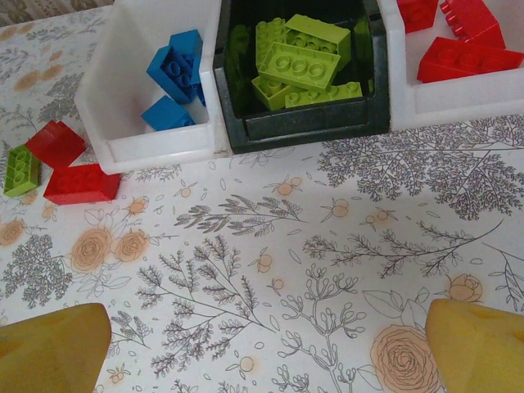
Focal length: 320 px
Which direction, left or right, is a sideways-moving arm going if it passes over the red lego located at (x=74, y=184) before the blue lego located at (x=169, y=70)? Right
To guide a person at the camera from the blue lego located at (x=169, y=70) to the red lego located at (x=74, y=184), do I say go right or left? Left
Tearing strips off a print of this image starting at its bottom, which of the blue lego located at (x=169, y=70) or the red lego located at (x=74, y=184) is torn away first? The red lego
